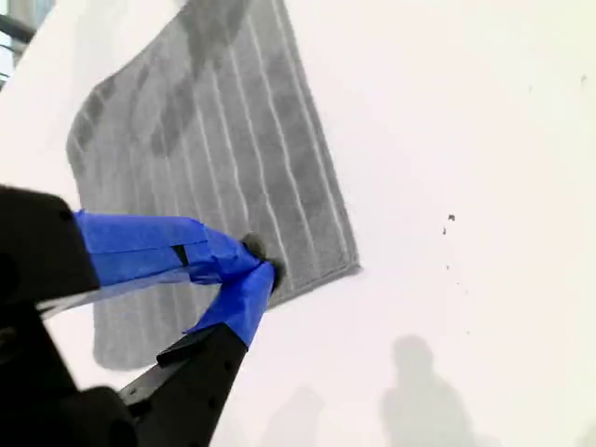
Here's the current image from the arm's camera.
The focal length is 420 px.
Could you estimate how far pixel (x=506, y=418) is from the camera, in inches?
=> 8
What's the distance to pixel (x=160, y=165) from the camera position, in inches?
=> 16
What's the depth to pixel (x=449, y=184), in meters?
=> 0.24
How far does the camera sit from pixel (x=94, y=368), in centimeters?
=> 43
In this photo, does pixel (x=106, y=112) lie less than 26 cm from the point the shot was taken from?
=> Nope.
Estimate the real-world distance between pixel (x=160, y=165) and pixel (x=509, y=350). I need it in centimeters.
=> 32
